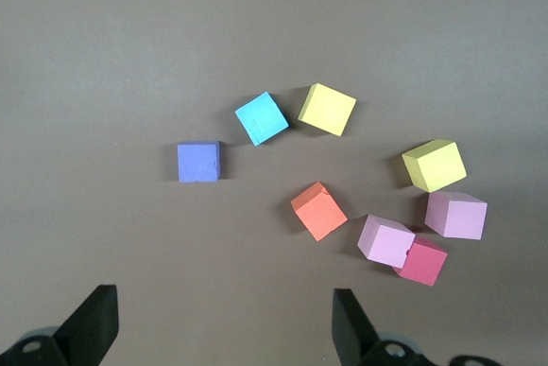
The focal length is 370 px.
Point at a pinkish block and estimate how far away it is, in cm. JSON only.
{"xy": [454, 214], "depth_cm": 56.7}
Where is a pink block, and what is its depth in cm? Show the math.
Pixel: (425, 259)
Opposite edges: (407, 254), (439, 270)
Span in the image = √((439 - 407)² + (270 - 254)²) = 36 px
Physical span ≈ 6.0 cm
Distance from the camera = focal length · physical span / span in the image = 370 · 6.0 / 36 = 61.7 cm
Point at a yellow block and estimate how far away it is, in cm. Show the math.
Pixel: (326, 110)
Opposite edges: (306, 100), (348, 118)
Span in the image = √((348 - 306)² + (118 - 100)²) = 46 px
Physical span ≈ 6.8 cm
Distance from the camera = focal length · physical span / span in the image = 370 · 6.8 / 46 = 54.7 cm
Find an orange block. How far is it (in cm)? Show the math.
Pixel: (317, 211)
Opposite edges: (304, 192), (332, 230)
Span in the image = √((332 - 304)² + (230 - 192)²) = 47 px
Physical span ≈ 7.5 cm
Distance from the camera = focal length · physical span / span in the image = 370 · 7.5 / 47 = 59.0 cm
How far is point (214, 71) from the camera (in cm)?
59.9
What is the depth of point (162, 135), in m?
0.617
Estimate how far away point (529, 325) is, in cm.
66.5
